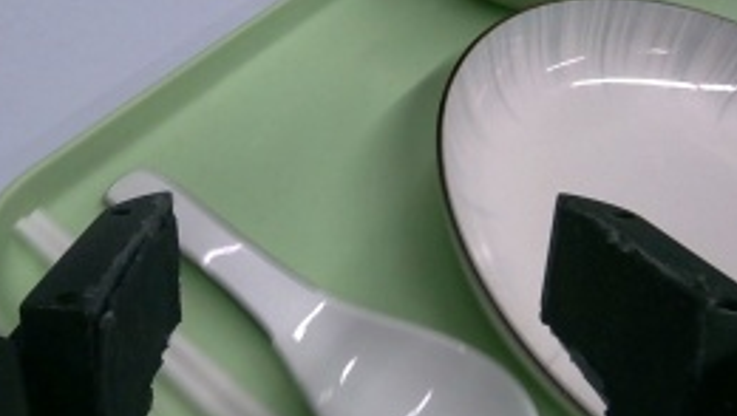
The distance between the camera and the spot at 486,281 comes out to 169 mm.
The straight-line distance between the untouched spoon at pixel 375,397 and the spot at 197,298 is 57 mm.
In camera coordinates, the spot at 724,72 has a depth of 263 mm.
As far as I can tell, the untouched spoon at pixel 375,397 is 169 mm from the camera.
